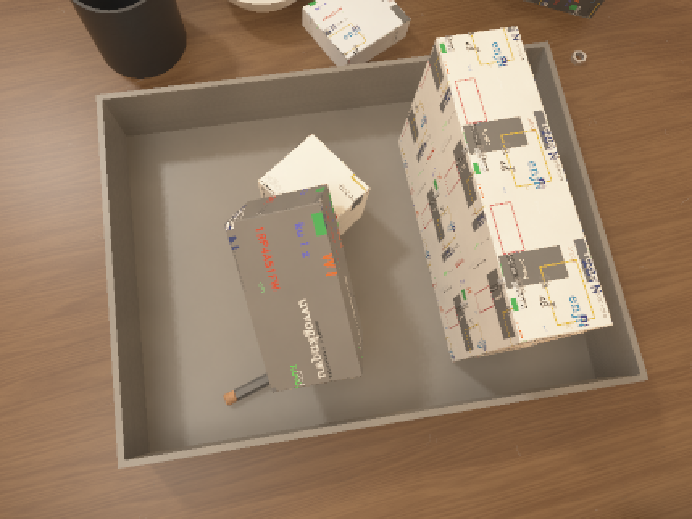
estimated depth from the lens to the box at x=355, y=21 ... 22.6 in
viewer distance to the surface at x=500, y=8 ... 24.6 in
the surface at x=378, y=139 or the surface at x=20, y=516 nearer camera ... The surface at x=20, y=516
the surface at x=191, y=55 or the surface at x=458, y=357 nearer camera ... The surface at x=458, y=357
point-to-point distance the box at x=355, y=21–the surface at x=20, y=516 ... 20.8 in
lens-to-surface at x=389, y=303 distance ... 21.1 in
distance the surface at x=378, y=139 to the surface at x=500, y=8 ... 8.1 in
